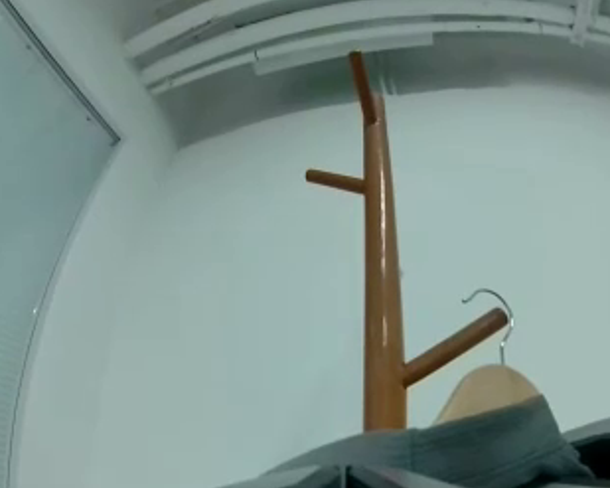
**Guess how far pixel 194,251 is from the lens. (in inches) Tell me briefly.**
Maybe 36.2 inches.

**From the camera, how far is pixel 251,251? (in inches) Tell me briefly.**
Looks like 33.7 inches.

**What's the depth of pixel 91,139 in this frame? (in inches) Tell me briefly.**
That's 37.1 inches.

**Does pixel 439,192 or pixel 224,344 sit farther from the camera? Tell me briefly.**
Pixel 439,192 is farther.

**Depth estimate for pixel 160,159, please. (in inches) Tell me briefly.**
It's about 48.9 inches away.

